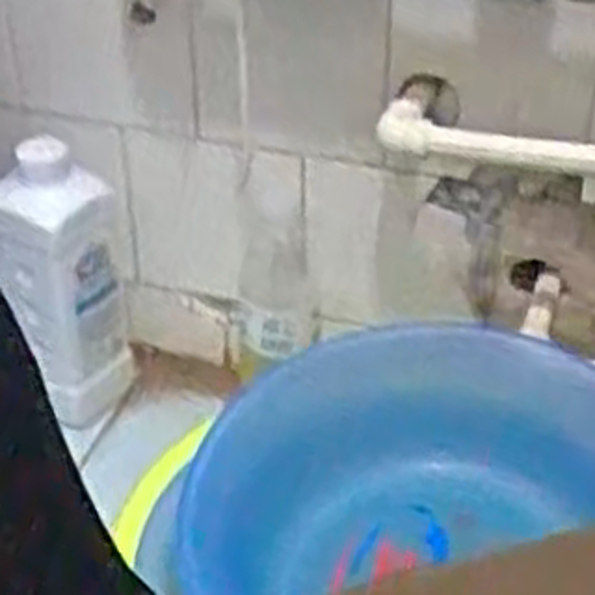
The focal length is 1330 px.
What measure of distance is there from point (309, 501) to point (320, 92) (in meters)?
0.293

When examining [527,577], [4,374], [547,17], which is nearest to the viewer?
[4,374]

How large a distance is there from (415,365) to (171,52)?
0.296 meters

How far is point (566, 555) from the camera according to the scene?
0.388m

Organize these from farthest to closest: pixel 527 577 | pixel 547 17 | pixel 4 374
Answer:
pixel 547 17
pixel 527 577
pixel 4 374

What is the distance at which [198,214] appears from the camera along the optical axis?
3.519 ft

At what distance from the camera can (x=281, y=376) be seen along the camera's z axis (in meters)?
0.927

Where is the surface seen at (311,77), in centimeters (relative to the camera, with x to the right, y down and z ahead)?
(1.1, -15.7, 95.6)

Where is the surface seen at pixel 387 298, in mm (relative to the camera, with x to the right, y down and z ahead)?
(72, 1, 1057)

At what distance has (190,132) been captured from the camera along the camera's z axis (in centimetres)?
103.0

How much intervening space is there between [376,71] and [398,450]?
26.9 centimetres

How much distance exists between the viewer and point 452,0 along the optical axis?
0.900 meters

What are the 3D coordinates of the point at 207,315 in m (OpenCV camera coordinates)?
(-0.076, 0.015, 1.128)

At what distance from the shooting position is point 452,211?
1.003 meters

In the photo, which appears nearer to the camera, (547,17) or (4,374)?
(4,374)

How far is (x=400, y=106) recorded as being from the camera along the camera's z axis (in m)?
0.937

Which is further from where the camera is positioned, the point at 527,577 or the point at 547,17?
the point at 547,17

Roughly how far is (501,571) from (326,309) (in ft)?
2.236

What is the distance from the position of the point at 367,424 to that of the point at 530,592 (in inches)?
20.83

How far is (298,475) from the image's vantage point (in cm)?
92.0

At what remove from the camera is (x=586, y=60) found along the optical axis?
87.6 cm
